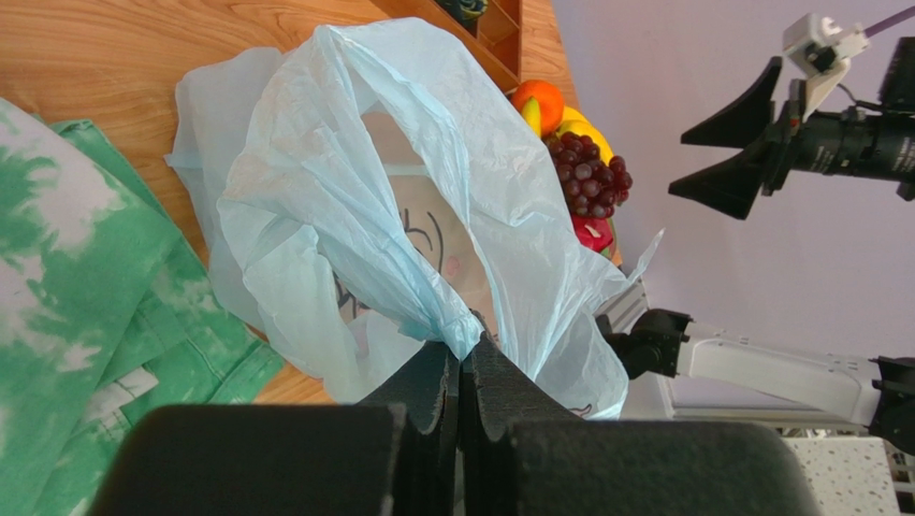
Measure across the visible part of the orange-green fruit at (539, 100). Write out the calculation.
Real span: about 6.9 cm
Endpoints: (522, 83), (560, 121)
Span in pixels = sqrt((560 - 522)^2 + (121 - 83)^2) = 54 px
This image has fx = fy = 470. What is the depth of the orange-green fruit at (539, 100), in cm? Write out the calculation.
Depth = focal length * real span / span in pixels = 470 * 6.9 / 54 = 60.1 cm
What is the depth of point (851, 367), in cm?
49.9
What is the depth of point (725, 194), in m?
0.46
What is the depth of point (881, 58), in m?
0.64
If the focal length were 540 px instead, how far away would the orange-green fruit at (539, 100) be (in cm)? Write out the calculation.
Depth = focal length * real span / span in pixels = 540 * 6.9 / 54 = 69.0 cm
